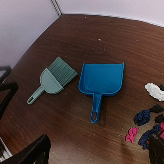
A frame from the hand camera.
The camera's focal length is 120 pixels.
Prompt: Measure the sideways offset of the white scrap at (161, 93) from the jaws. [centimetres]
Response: Roughly 16.2 centimetres right.

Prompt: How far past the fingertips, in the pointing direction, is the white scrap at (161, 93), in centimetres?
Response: Roughly 16.9 centimetres ahead of the tips.

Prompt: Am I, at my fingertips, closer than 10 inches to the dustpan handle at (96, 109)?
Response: yes

